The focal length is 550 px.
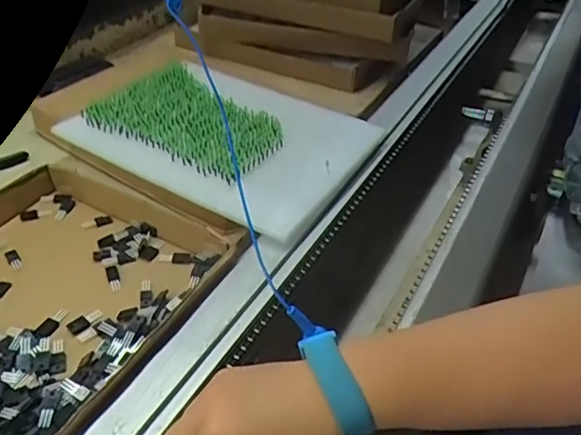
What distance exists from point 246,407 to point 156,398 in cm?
11.3

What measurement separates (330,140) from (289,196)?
0.10 metres

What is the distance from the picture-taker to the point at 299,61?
756mm

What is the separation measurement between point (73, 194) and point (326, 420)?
0.38 meters

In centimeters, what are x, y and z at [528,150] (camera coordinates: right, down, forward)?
(26.3, -7.4, 60.4)

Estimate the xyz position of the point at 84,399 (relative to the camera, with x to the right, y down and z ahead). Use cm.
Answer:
(-13.9, 12.3, 36.8)

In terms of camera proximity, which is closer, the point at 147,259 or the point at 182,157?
the point at 147,259

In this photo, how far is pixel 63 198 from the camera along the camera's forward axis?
54.8cm

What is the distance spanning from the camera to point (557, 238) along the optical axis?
1.912 ft

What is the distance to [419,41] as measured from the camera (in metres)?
0.89

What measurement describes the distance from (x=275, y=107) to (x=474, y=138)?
39.0cm

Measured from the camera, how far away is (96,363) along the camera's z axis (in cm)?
39.9

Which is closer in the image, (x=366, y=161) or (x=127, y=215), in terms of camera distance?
(x=127, y=215)

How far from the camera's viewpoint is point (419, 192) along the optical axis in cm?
106.5

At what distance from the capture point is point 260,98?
0.61 meters

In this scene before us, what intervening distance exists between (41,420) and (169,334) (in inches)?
3.91

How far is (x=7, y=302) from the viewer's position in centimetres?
44.8

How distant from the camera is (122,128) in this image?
58.2cm

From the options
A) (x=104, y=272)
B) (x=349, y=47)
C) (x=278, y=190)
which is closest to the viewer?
(x=104, y=272)

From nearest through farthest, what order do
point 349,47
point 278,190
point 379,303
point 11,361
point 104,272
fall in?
point 11,361 < point 104,272 < point 278,190 < point 379,303 < point 349,47

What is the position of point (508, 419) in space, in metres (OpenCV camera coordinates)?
(0.127, 0.118, 0.318)

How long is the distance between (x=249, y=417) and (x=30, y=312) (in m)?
0.25
